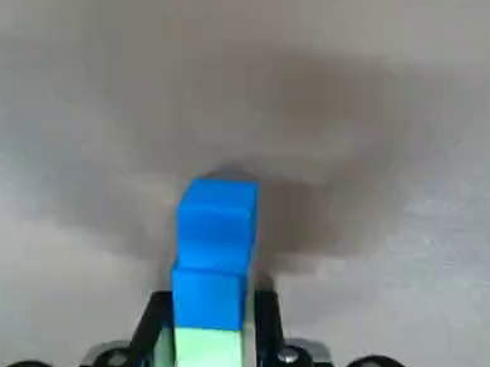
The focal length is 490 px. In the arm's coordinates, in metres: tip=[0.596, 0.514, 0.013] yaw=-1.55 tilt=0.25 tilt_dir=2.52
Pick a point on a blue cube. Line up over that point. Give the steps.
Blue cube: at (215, 240)
Spot straight below the gripper: (217, 312)
Offset right in the picture ≈ 0.004 m
Offset up in the picture ≈ 0.036 m
Picture right, in the arm's axes = (cos(yaw), sin(yaw)) = (cos(-1.55), sin(-1.55)) = (0.021, -1.000)
Picture up, in the arm's axes = (-sin(yaw), cos(yaw)) = (1.000, 0.021)
Move = offset right × picture right + offset up × picture up = 0.004 × (0.021, -1.000) + 0.036 × (1.000, 0.021) = (0.036, -0.003) m
New position = tip + move = (0.596, 0.514) + (0.036, -0.003) = (0.632, 0.511) m
Length of the move = √(0.036² + (-0.003)²) = 0.036 m
Lined up to begin with (within 0.02 m)? 0.036 ≥ 0.02, so no
